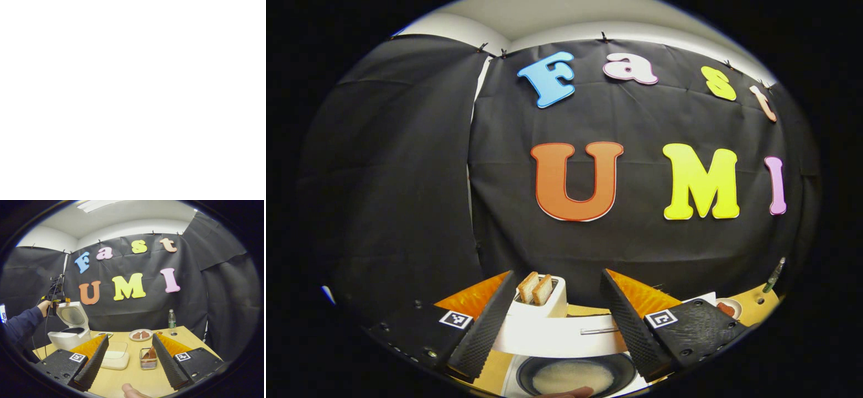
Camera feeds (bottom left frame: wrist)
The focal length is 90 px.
Question: Where along the depth axis is the chopstick holder at column 148, row 362, counting from the camera? A rough figure will do.
Answer: 10 inches

Question: Please tell me the depth of the white tray at column 116, row 361 as seen from the camera. A rough figure will do.
Answer: 11 inches

Question: Guess how far the spot at pixel column 116, row 256 is from the lens. A rough figure will do.
Answer: 40 inches

Question: What distance is the spot at pixel column 114, row 261 from the camera at? A rough figure will do.
Answer: 40 inches

Question: distance the white tray at column 116, row 361 and the chopstick holder at column 148, row 362
A rough figure will do.
Answer: 5 inches

Question: Checking: how far is the spot at pixel column 72, row 263 from my camera right now? A rough figure will do.
Answer: 42 inches

